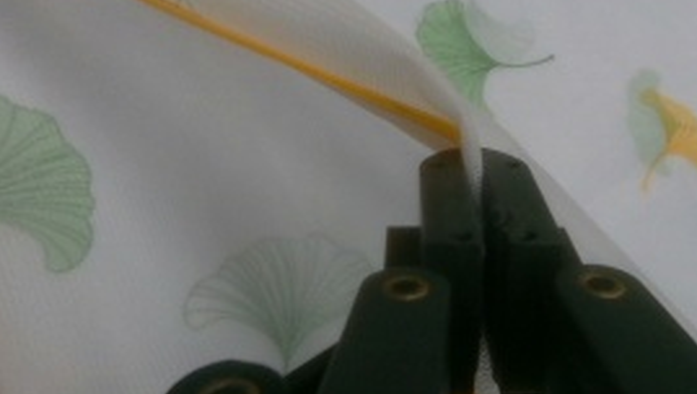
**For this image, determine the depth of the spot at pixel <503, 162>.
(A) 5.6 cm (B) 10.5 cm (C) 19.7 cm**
(B)

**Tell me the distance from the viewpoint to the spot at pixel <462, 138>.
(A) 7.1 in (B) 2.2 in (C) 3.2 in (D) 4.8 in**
(D)

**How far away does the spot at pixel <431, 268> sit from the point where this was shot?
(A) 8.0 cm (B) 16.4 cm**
(A)

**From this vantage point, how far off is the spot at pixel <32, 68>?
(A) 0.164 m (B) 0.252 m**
(A)

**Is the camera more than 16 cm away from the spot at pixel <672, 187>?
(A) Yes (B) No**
(A)

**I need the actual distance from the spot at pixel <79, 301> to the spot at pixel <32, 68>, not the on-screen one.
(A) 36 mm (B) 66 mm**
(B)

